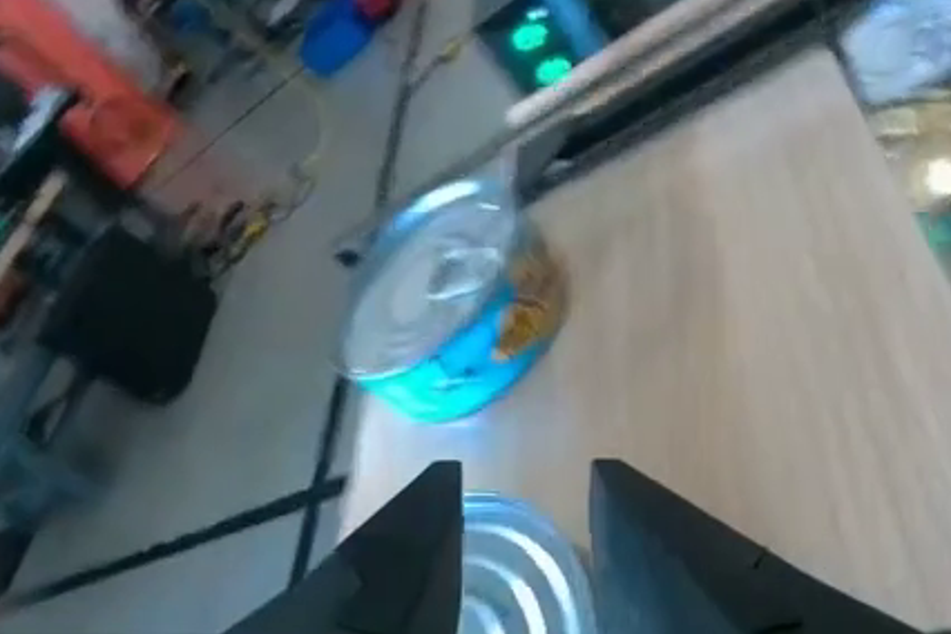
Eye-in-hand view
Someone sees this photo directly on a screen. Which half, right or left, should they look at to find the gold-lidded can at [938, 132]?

Right

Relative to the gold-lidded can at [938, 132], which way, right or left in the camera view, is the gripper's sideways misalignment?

Left

